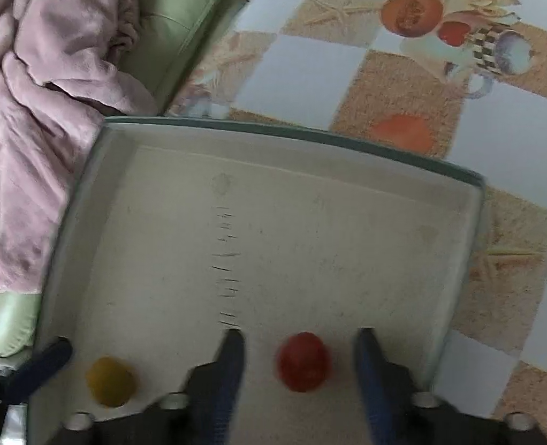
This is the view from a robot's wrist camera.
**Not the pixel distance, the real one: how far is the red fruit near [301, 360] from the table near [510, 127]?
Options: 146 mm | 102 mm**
146 mm

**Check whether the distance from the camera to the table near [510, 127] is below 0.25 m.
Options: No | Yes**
Yes

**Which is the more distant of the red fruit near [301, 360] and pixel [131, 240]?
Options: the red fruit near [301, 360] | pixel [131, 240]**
pixel [131, 240]

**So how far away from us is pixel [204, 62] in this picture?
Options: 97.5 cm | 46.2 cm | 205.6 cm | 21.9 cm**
21.9 cm

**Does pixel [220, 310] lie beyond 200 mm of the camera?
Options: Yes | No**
No

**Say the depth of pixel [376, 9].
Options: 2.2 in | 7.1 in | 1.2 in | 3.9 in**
7.1 in

